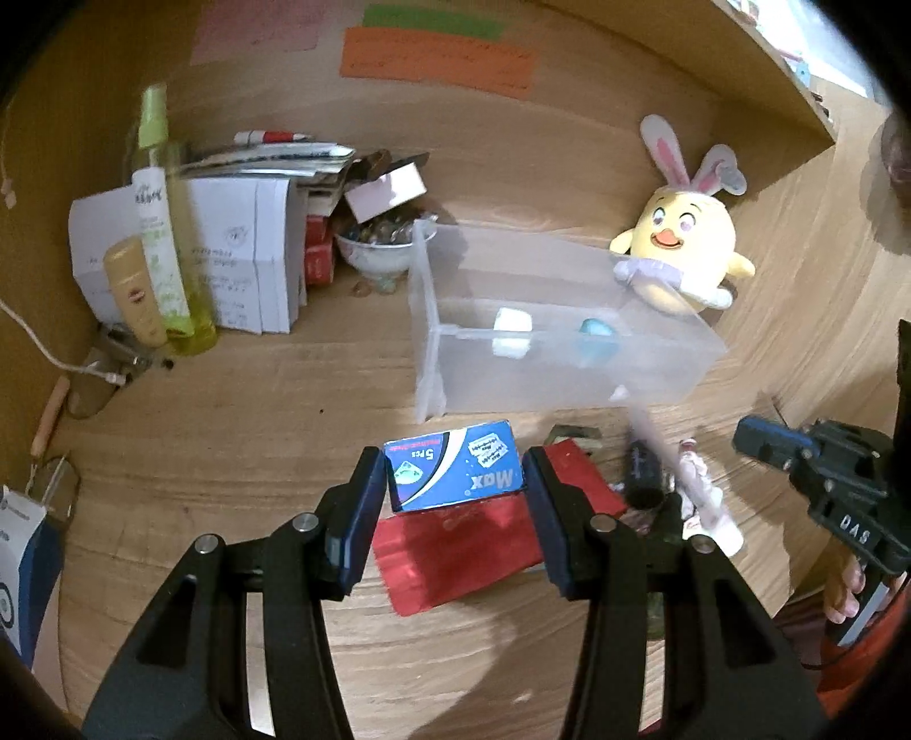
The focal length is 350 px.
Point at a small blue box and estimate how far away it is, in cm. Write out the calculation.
Location: (470, 463)
Edges: (445, 431), (459, 503)
Size in pixels = sqrt((459 - 445)**2 + (503 - 431)**2) = 73 px
Actual size ~ 2.5 cm
Distance = focal length * actual size / size in pixels = 350 * 2.5 / 73 = 12.0 cm
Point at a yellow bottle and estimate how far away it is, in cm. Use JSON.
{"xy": [185, 304], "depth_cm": 20.7}
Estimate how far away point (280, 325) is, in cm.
26.6
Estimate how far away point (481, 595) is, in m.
0.152
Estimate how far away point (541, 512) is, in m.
0.090
